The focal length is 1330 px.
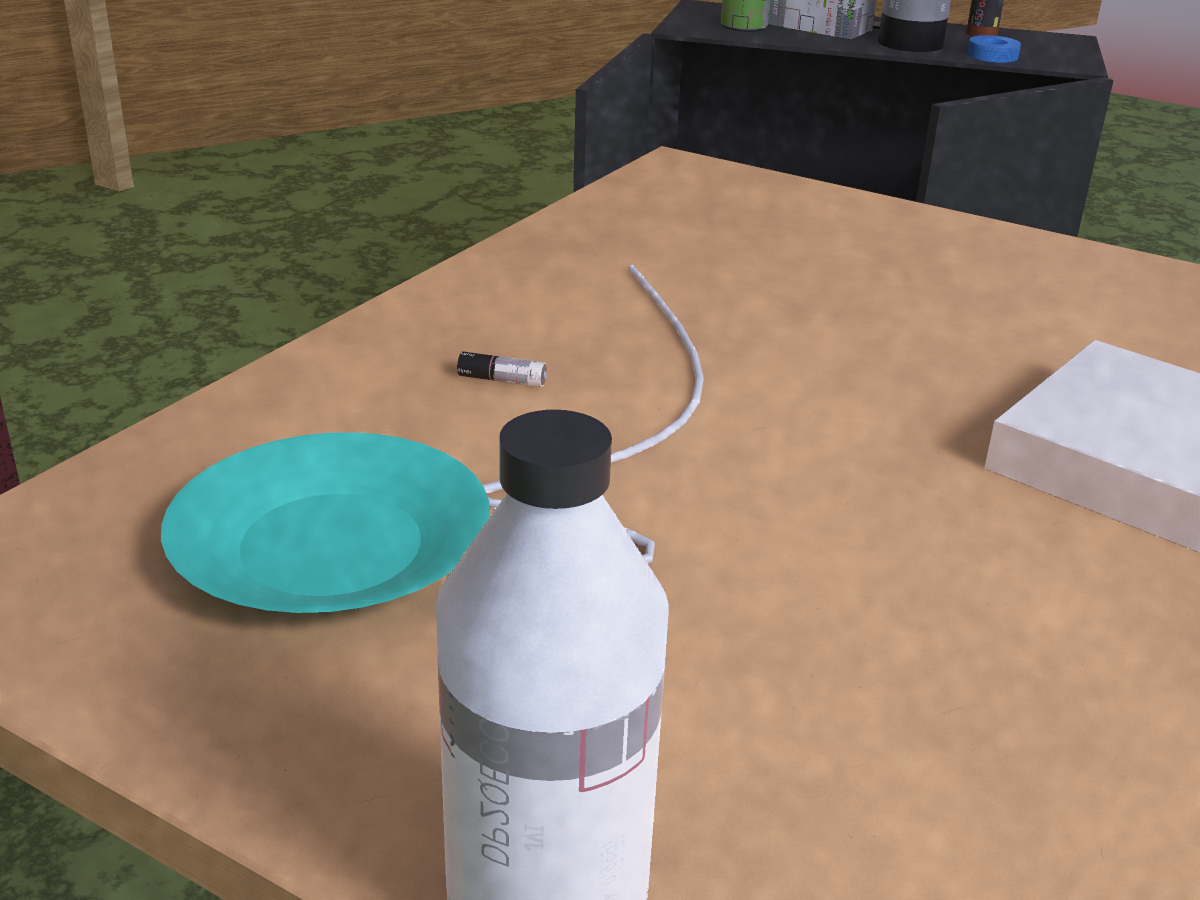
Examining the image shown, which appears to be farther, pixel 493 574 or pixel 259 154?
pixel 259 154

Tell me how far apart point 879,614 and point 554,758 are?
262 millimetres

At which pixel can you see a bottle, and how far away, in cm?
(550, 681), 35.4 cm

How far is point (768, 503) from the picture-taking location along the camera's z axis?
66.6cm

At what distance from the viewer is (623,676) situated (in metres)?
0.362

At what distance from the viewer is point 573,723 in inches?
14.27

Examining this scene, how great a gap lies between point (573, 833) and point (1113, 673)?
0.287 meters

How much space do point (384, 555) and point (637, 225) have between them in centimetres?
45.0

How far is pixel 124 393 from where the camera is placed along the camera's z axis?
2676mm

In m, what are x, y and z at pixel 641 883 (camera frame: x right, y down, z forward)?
(0.013, 0.137, 0.421)

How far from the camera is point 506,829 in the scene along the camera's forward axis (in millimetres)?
385

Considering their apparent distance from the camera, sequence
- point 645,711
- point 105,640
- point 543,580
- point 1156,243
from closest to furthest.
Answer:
point 543,580, point 645,711, point 105,640, point 1156,243

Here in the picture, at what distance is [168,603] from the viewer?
582 millimetres

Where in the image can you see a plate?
(324, 522)

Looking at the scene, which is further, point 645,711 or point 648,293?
point 648,293

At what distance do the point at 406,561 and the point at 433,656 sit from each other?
0.211 ft

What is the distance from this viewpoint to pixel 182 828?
1.555 feet

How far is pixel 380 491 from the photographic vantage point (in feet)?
2.143

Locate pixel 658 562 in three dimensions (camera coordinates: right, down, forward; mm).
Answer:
(27, 52, 620)
